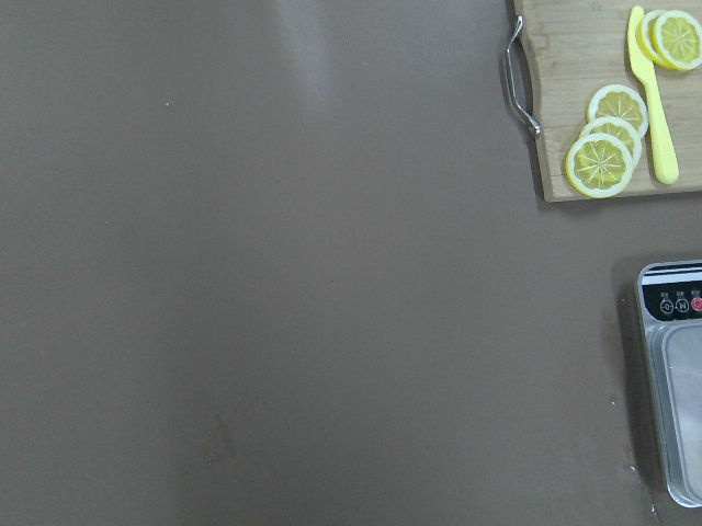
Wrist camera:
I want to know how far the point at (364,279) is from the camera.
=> I'd say 43.9 centimeters.
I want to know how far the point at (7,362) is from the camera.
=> I'd say 40.5 centimeters.
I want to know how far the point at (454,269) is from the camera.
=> I'd say 44.8 centimeters.
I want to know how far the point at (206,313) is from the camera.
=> I'd say 42.4 centimeters.
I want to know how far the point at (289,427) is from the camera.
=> I'd say 41.7 centimeters.
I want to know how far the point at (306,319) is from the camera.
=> I'd say 43.0 centimeters.
